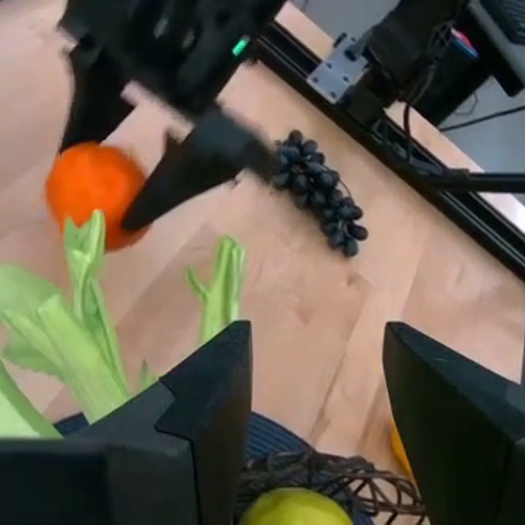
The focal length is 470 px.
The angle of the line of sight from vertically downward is 40 degrees.
